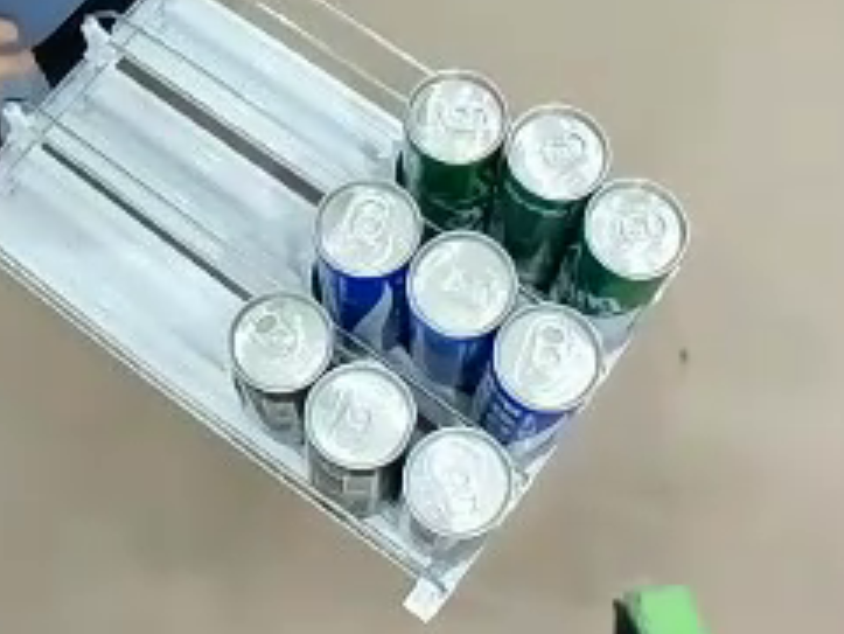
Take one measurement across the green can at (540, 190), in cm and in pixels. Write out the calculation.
Real size ≈ 4.2 cm
Edge pixels: (502, 171), (581, 210)
Size in the image = √((581 − 502)² + (210 − 171)²) = 88 px
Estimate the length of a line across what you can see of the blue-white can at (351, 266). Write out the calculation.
Real size ≈ 4.3 cm
Edge pixels: (316, 266), (407, 266)
Size in the image = 407 − 316 = 91 px
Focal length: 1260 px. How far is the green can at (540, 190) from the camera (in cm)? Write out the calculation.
Depth = focal length × real size ÷ size in the image = 1260 × 4.2 ÷ 88 = 60.1 cm
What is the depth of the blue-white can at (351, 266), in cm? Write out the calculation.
Depth = focal length × real size ÷ size in the image = 1260 × 4.3 ÷ 91 = 59.5 cm
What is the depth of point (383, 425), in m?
0.577
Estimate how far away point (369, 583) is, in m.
0.672
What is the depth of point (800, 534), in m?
0.665
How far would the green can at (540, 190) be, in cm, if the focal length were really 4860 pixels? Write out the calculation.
Depth = focal length × real size ÷ size in the image = 4860 × 4.2 ÷ 88 = 232.0 cm
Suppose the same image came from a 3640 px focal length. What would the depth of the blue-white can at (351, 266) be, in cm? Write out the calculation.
Depth = focal length × real size ÷ size in the image = 3640 × 4.3 ÷ 91 = 172.0 cm
